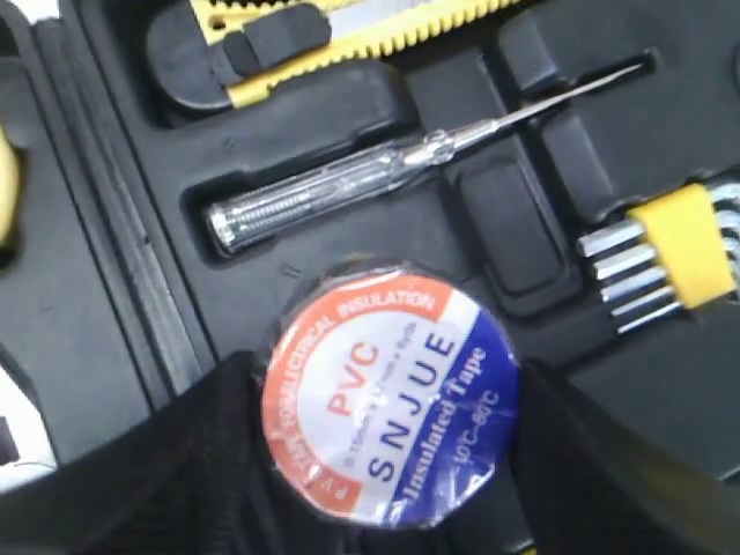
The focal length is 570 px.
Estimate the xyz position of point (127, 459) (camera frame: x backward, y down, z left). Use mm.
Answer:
(-74, 26, 31)

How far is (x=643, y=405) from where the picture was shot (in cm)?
16.1

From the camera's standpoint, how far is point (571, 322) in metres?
0.17

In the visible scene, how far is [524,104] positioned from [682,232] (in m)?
0.06

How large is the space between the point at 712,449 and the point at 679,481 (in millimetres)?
108

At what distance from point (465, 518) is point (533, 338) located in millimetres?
52

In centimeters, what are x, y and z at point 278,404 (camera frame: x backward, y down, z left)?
(-10.6, 2.8, 1.7)

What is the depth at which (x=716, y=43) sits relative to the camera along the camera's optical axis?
182 millimetres

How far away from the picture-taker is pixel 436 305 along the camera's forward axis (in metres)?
0.11

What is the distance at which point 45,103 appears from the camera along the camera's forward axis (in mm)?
142

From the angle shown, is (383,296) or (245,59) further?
(245,59)

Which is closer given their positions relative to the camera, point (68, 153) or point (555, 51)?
point (68, 153)

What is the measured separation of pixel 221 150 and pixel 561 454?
0.356 feet

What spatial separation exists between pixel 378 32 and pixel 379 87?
21 mm

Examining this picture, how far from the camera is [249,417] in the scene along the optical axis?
10.9 centimetres

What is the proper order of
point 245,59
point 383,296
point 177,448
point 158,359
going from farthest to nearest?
point 245,59 > point 158,359 > point 383,296 > point 177,448

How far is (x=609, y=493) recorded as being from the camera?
0.07m

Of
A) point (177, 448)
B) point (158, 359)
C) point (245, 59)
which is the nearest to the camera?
point (177, 448)

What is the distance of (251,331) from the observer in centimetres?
14.3

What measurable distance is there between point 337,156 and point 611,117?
8.2 centimetres

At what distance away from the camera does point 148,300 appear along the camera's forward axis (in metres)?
0.14

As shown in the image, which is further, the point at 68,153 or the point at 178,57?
the point at 178,57

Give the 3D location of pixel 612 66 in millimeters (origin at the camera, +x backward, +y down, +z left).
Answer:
(-174, -57, -73)
